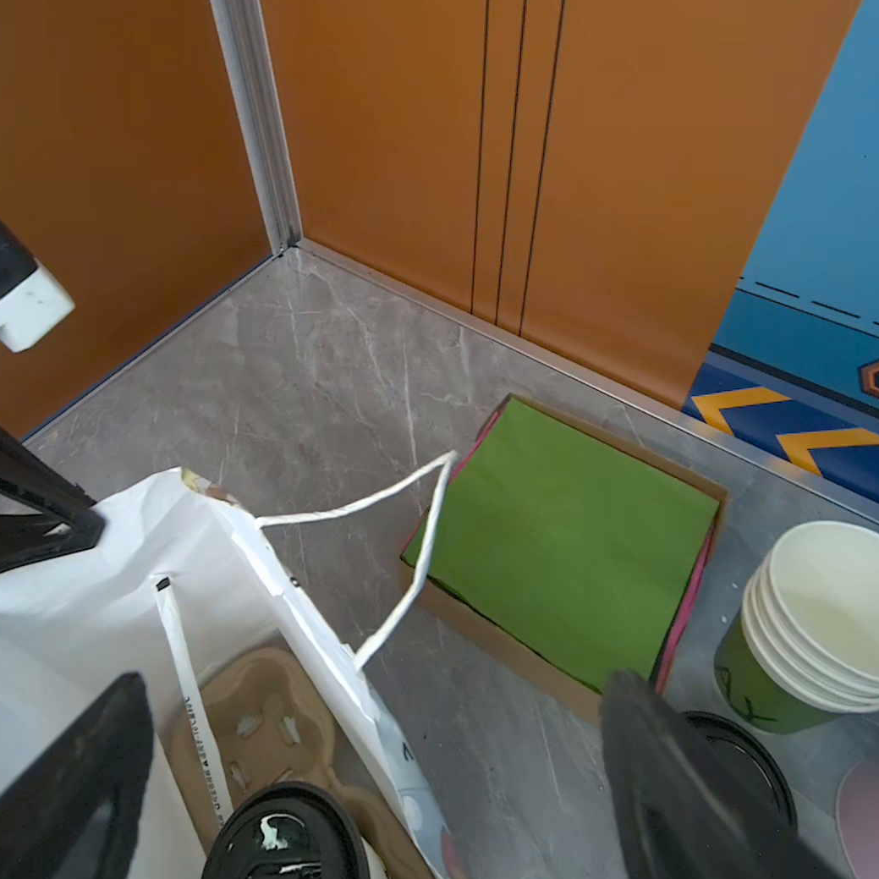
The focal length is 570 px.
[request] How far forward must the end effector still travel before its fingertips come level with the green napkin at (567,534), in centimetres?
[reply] 32.1 cm
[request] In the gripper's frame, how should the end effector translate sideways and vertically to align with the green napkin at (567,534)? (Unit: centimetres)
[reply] Right 16.1 cm / down 24.3 cm
